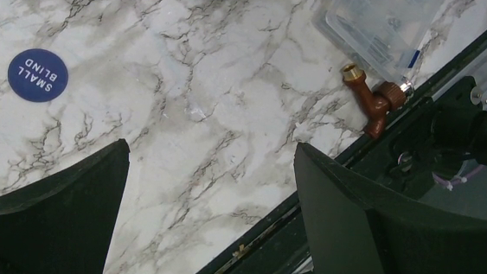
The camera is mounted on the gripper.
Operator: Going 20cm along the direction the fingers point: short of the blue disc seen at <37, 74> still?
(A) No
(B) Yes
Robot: (A) No
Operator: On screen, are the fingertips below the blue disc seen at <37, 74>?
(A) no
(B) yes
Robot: (B) yes
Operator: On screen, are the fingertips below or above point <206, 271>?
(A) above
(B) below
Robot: (A) above
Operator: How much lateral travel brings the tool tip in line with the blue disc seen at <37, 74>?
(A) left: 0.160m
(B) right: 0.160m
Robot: (A) left: 0.160m
